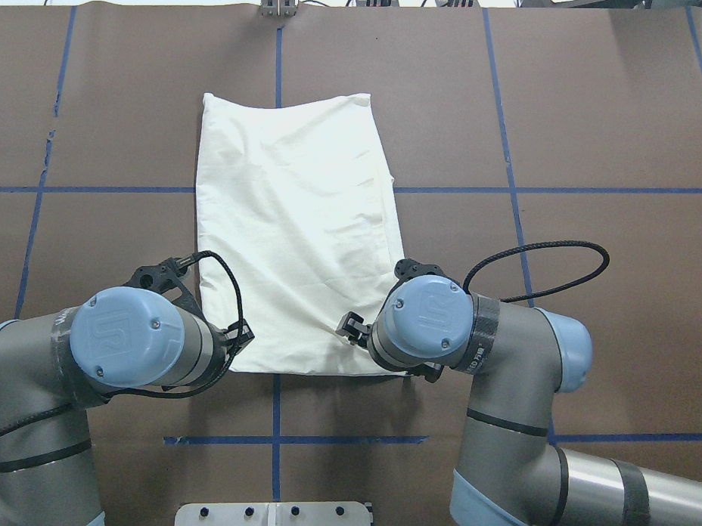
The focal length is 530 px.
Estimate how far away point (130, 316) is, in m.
0.399
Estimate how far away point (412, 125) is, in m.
0.945
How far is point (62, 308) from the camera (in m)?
0.823
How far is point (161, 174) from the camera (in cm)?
90.6
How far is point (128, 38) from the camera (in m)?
1.016
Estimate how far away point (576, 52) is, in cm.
101.8
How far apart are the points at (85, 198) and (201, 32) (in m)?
0.400
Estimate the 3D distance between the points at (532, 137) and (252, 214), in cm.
51.8
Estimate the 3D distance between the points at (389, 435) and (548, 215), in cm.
45.7
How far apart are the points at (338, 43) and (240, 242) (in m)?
0.454
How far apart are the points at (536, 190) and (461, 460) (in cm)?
55.5
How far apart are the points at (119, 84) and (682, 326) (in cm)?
103.1
